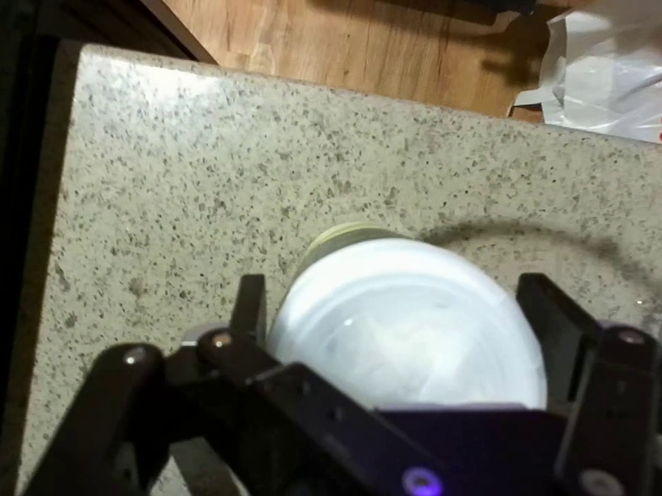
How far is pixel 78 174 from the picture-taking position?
35.8cm

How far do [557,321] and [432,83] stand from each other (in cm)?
113.3

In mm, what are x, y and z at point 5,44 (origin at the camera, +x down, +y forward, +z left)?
(-132, 316, 211)

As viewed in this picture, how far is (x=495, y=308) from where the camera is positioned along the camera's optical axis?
0.476ft

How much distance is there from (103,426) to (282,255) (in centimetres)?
27.2

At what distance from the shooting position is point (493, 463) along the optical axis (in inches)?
3.34

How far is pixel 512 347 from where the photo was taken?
14.4 centimetres

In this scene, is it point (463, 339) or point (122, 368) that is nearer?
point (122, 368)

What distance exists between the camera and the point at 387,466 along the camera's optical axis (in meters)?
0.07

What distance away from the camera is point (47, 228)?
36.1cm

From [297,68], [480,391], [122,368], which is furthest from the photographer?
[297,68]

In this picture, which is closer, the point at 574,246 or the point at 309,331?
the point at 309,331

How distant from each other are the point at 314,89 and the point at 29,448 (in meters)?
0.34

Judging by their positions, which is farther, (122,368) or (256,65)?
(256,65)

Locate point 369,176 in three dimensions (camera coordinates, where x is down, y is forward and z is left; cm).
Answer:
(-5.0, 35.3, -2.7)

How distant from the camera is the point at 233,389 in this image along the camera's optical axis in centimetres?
10.9

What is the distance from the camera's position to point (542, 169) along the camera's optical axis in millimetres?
350

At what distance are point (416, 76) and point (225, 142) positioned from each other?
925 mm

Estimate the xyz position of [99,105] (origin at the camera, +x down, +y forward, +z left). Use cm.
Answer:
(-10.3, 35.5, 16.7)

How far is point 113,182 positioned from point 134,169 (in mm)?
18

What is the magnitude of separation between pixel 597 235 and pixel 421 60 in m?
0.93

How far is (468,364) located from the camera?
5.61 inches

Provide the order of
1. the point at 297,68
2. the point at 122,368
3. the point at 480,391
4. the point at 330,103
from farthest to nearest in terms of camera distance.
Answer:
1. the point at 297,68
2. the point at 330,103
3. the point at 480,391
4. the point at 122,368
